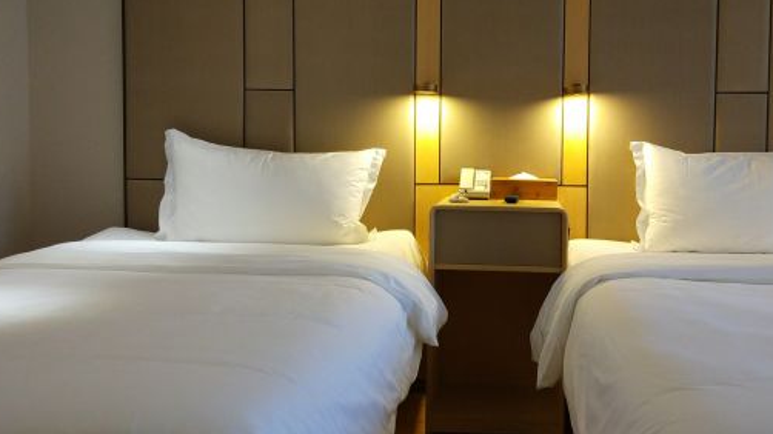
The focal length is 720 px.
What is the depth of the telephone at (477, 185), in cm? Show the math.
Opposite edges: (459, 183), (491, 183)
Physical size parallel to the image plane ≈ 12.4 cm
Apparent size = 491 - 459 = 32 px
Distance = focal length × physical size / apparent size = 720 × 12.4 / 32 = 279.0 cm
